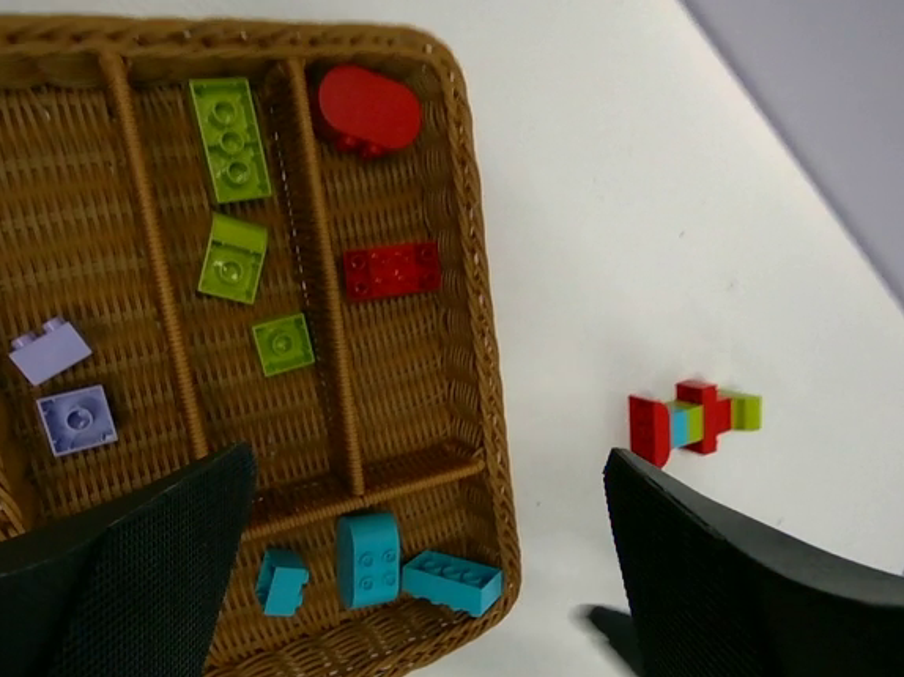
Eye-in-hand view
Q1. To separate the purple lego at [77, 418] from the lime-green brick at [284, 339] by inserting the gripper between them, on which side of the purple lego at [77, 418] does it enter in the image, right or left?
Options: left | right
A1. right

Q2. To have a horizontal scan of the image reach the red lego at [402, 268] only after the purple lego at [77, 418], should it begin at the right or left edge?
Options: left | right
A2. left

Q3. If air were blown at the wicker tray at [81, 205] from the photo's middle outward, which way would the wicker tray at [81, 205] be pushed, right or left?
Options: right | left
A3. left

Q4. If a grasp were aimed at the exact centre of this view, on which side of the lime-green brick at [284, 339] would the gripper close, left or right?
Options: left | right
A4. right

